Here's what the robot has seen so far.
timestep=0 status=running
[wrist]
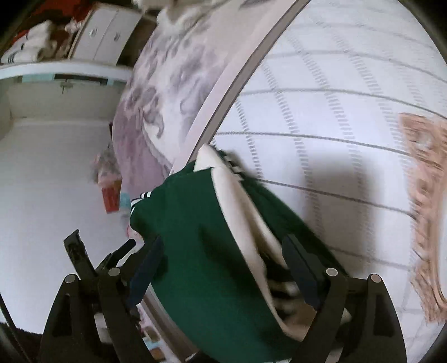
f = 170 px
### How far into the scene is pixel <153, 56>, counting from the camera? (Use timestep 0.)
513 mm.

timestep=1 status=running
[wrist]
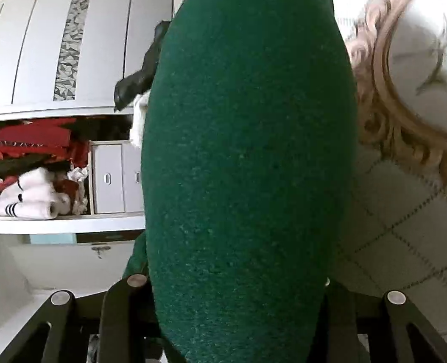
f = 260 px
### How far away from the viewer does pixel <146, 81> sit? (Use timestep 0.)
549 mm.

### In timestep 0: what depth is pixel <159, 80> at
495 mm.

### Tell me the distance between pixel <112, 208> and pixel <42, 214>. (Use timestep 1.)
543 mm.

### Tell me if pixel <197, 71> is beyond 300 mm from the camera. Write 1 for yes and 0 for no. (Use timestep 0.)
1

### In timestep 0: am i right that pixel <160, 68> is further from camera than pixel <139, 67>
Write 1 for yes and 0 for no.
0

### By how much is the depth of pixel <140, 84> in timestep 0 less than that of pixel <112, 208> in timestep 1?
1005 mm.

